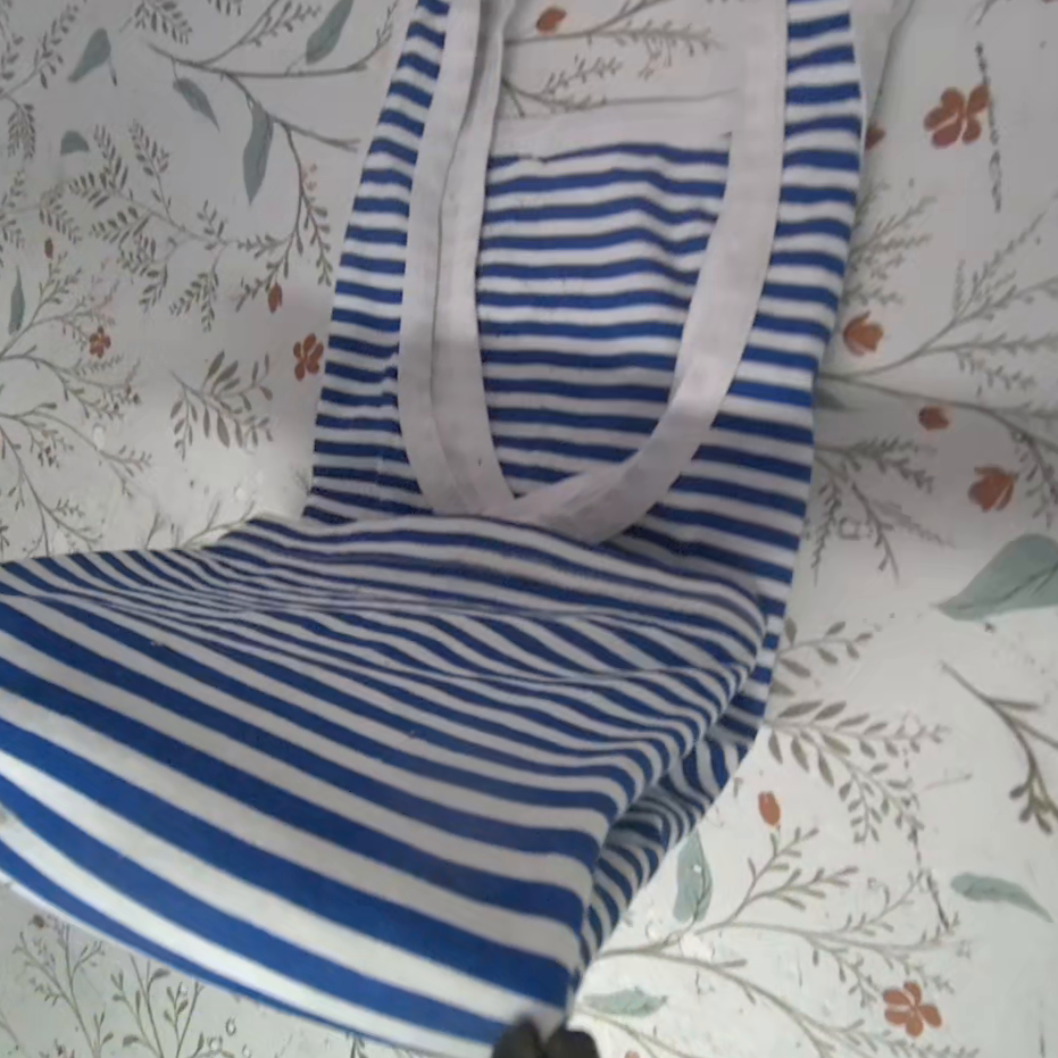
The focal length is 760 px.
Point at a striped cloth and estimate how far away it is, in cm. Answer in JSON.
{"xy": [347, 751], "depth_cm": 14.0}
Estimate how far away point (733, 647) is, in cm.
20.9
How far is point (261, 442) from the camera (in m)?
0.318
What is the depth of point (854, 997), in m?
0.220
